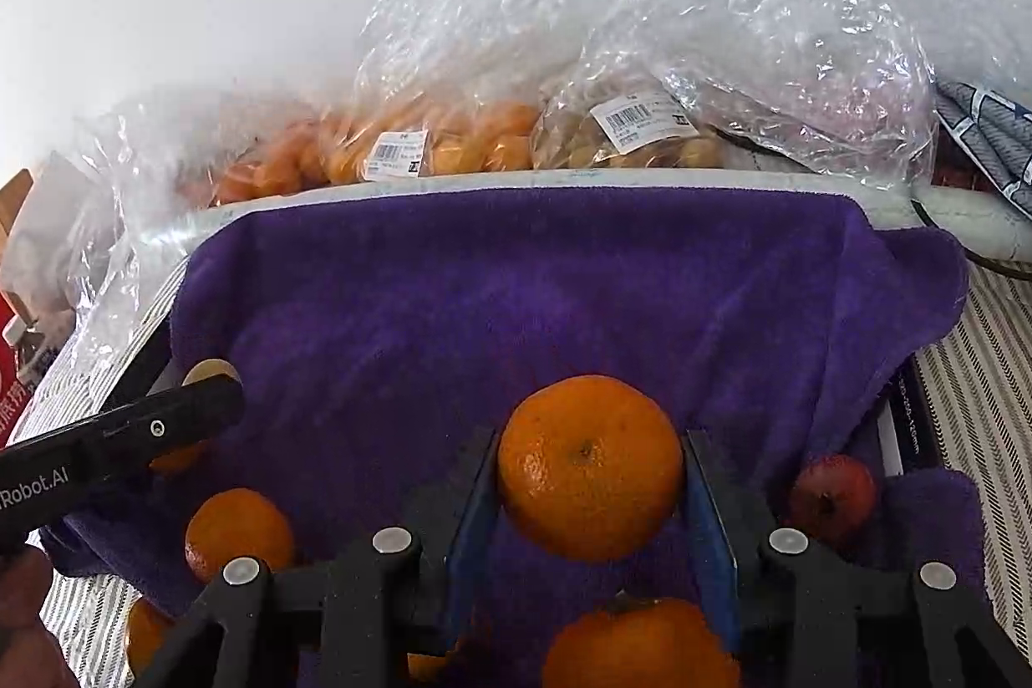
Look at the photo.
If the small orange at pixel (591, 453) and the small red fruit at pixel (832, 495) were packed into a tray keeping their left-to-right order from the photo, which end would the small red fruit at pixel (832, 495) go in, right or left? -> right
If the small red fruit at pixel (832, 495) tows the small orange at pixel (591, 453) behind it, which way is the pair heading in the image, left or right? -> right
